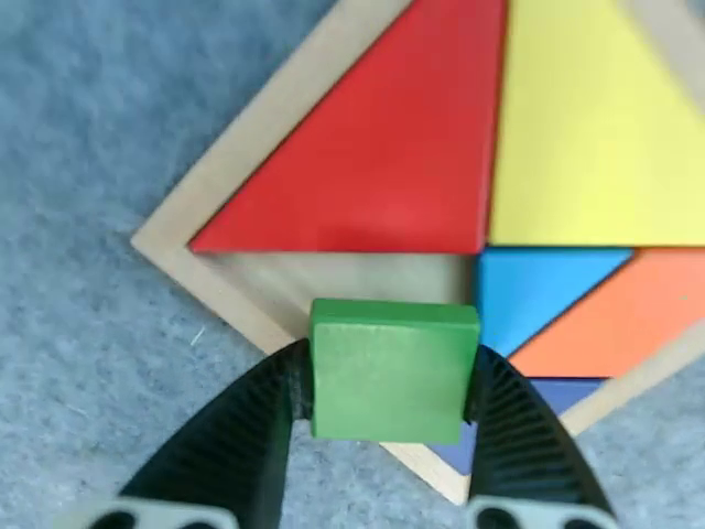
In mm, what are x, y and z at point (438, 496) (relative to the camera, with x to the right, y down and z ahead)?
(23, 74, 160)

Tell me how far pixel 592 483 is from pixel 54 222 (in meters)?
0.130

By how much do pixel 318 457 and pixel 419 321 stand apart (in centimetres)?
7.3

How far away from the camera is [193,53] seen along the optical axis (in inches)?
4.26

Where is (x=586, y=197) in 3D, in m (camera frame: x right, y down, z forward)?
(0.049, -0.015, 0.111)

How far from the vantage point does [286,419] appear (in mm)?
104

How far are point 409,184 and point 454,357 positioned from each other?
4.0 cm

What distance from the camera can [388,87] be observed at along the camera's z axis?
10.1 cm

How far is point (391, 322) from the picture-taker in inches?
4.14

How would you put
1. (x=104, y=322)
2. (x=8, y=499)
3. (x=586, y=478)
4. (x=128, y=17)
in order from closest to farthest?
(x=586, y=478) → (x=128, y=17) → (x=104, y=322) → (x=8, y=499)

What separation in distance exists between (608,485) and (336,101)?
142 mm

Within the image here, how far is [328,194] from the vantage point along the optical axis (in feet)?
0.370

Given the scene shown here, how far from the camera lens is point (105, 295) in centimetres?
13.2

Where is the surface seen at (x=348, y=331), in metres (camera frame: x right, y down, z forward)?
(-0.004, 0.014, 0.106)

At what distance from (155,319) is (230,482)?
0.067 meters

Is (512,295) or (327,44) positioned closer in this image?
(327,44)

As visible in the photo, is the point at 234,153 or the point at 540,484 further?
the point at 234,153

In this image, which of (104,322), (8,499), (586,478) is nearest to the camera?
(586,478)

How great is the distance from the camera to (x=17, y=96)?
0.112 meters

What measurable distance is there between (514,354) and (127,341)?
0.345ft

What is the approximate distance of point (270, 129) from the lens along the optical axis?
0.354 feet

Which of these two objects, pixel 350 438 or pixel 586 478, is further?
pixel 350 438

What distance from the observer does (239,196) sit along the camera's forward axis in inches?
4.48
